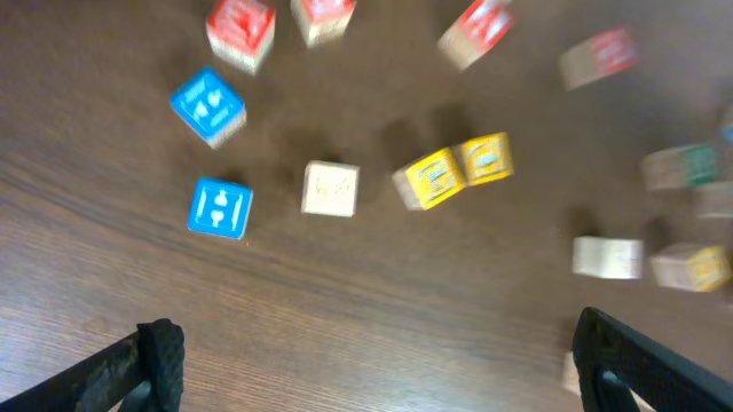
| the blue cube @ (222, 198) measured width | 3 centimetres |
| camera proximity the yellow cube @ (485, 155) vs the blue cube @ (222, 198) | The blue cube |
